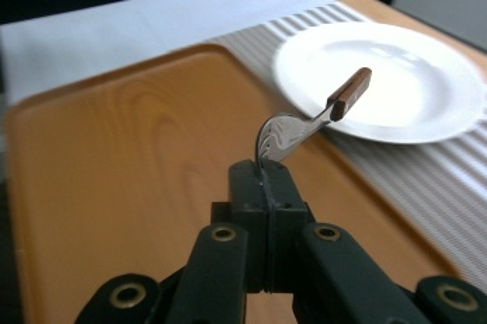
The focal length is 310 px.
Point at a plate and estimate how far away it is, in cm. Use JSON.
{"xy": [420, 105], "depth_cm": 31.6}
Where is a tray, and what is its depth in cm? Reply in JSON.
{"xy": [128, 140], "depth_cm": 30.2}
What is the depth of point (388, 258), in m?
0.223
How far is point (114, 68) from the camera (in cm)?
38.7
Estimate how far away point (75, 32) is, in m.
0.441
